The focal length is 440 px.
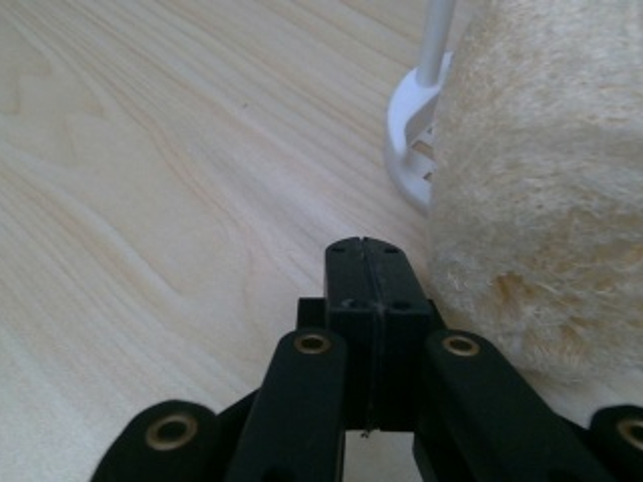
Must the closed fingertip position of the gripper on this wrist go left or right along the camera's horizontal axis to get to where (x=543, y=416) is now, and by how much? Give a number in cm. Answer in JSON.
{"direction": "right", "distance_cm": 2.0}

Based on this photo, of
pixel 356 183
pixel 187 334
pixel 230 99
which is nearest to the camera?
pixel 187 334

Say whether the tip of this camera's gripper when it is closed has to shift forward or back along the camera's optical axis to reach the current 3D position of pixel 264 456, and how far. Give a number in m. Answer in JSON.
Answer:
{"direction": "back", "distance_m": 0.064}

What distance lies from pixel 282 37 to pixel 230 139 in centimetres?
5.7

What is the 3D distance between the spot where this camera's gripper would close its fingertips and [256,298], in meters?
0.035

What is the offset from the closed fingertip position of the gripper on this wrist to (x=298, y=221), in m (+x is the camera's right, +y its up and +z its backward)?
(-0.015, 0.013, -0.030)

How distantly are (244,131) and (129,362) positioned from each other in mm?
88

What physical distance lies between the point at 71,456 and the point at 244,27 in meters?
0.171

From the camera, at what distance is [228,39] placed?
0.186 metres

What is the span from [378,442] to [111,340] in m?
0.082

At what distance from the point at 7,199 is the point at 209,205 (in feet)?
0.246

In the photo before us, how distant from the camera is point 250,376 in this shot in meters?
0.120

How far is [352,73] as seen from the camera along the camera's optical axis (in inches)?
6.76

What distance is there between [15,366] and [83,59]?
0.131 metres

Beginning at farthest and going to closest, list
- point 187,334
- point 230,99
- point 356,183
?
point 230,99, point 356,183, point 187,334

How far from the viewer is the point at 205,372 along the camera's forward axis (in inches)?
4.79

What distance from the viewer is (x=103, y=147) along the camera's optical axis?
0.162 m

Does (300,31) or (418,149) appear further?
(300,31)

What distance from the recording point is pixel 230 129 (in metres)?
0.162

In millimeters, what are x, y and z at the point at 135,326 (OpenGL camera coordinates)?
(-55, -25, -129)

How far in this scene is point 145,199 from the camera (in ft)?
0.491

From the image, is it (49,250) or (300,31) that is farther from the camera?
(300,31)

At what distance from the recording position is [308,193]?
14.7 cm

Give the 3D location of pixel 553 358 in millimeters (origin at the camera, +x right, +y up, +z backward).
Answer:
(45, -23, -85)

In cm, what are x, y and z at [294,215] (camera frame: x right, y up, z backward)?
(-0.9, 0.8, -14.3)

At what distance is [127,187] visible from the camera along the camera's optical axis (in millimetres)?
153

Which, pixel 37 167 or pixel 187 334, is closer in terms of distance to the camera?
pixel 187 334
